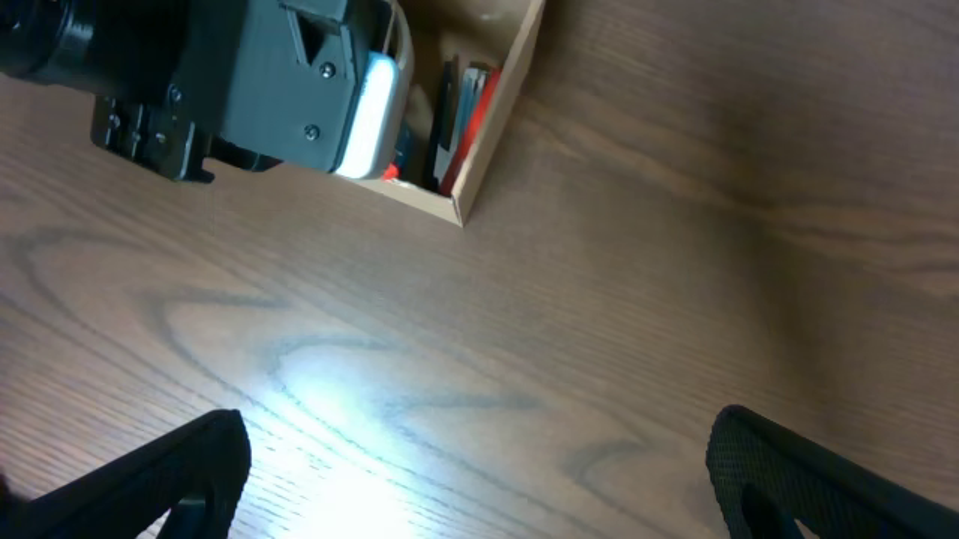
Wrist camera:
Prompt: Hey, is the box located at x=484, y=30 within 80cm of your fingertips right now? (yes/no)
Response: yes

